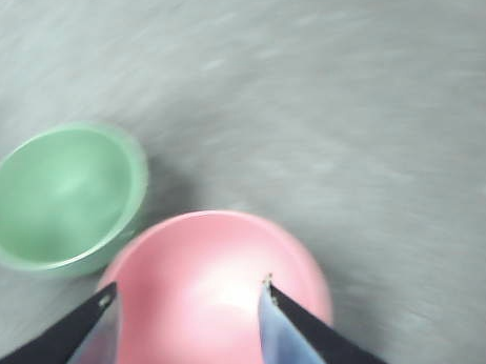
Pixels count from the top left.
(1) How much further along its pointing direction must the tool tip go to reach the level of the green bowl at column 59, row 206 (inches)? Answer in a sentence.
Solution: Depth-wise, along the approach, the green bowl at column 59, row 206 lies in front of the fingers by 12.9 inches.
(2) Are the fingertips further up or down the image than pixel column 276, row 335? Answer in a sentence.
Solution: The fingertips are further up in the image.
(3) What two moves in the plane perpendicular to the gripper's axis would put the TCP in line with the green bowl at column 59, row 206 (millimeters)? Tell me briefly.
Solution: Go 131 millimeters left and 104 millimeters down.
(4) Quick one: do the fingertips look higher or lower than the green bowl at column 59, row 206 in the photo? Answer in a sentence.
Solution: The fingertips are lower in the photo.
